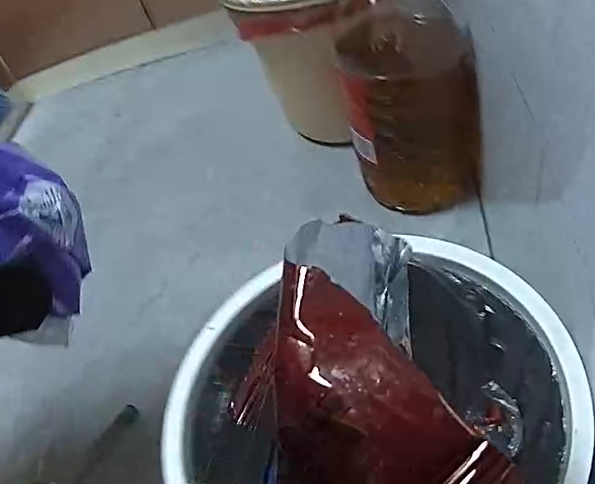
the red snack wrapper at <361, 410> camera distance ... 3.1in
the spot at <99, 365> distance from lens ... 25.5in
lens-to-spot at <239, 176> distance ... 31.2in
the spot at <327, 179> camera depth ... 29.1in
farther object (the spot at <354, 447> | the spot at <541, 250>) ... the spot at <541, 250>
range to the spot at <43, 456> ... 23.0in
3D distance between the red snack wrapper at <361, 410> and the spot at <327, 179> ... 26.5in
